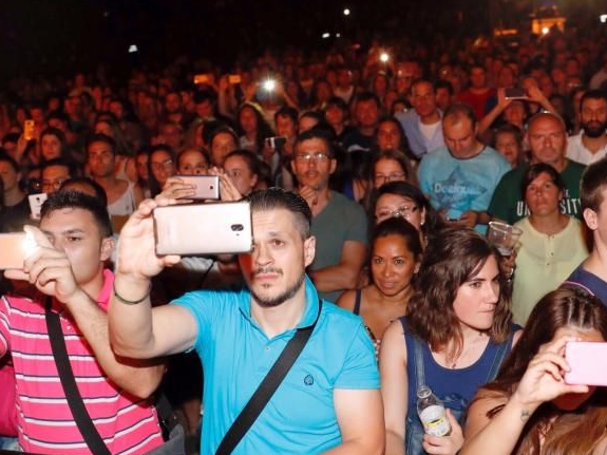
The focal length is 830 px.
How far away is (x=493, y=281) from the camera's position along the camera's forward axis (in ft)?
11.9

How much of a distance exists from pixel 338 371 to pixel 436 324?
93cm

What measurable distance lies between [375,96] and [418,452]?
6314mm

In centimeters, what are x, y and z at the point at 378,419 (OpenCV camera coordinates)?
(25, 64, 277)

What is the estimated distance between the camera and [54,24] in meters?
25.0

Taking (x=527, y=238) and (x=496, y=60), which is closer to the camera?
(x=527, y=238)

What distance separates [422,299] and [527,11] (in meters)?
27.2

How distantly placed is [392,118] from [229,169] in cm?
232

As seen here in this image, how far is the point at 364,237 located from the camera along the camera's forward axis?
568 centimetres

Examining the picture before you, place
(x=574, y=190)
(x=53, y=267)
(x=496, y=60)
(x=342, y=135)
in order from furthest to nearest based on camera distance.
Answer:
(x=496, y=60)
(x=342, y=135)
(x=574, y=190)
(x=53, y=267)

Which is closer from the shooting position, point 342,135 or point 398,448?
point 398,448

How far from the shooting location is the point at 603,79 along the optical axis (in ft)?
36.4

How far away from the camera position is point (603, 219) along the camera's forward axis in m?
3.75

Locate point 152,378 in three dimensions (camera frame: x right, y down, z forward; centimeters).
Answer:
(-55, 55, 307)

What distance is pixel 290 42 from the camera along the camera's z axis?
25.7m

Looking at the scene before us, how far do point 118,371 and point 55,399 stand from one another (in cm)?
44

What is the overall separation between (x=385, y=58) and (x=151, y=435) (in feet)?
40.2

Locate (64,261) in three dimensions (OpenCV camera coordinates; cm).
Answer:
(-77, 11, 270)

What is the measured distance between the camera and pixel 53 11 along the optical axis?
82.1 feet

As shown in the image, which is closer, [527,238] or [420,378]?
[420,378]

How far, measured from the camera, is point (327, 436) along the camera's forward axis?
282cm

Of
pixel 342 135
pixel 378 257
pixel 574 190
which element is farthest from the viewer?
pixel 342 135

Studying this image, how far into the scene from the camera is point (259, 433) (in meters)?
2.81
